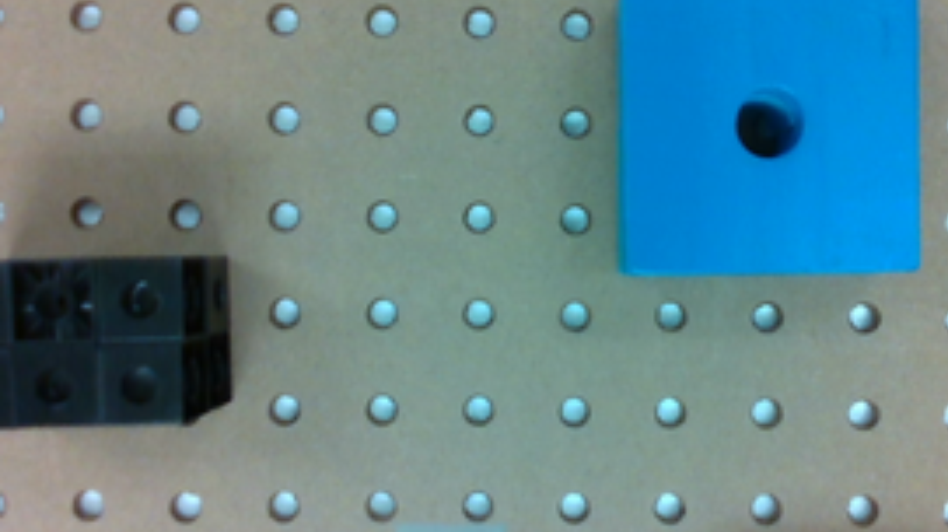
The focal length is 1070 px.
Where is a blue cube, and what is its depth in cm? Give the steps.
Pixel: (771, 162)
Edges: (620, 122), (918, 122)
Size in pixels = 918 - 620 = 298 px
Real size ≈ 6.9 cm
Depth = focal length × real size / size in pixels = 1070 × 6.9 / 298 = 24.8 cm
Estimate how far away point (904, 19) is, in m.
0.253
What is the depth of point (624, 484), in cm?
28.4
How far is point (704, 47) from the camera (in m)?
0.252
